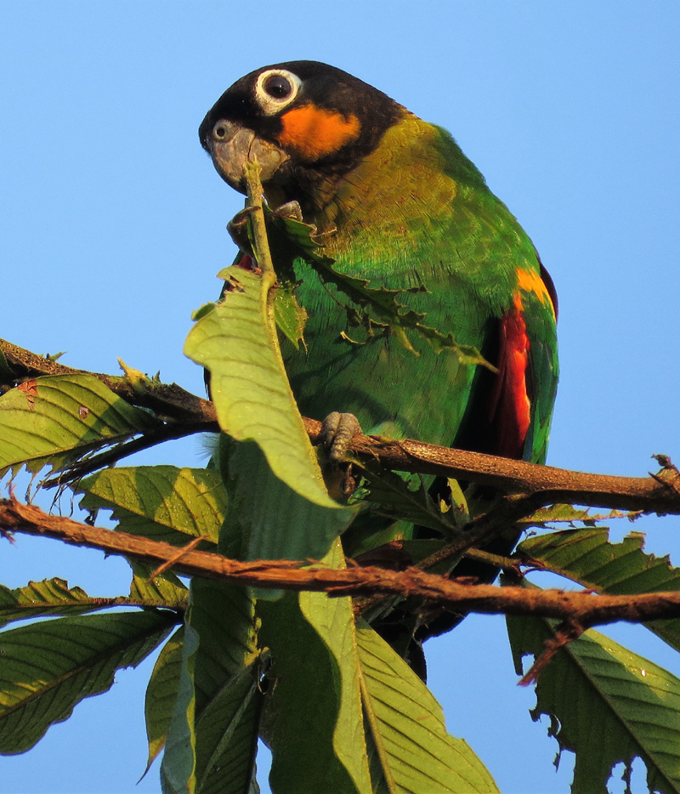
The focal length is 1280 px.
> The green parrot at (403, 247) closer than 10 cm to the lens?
No
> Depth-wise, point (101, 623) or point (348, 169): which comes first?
Point (101, 623)
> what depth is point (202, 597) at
17.9 cm
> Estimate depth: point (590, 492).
17.8 cm
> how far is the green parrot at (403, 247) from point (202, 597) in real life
12.0 cm
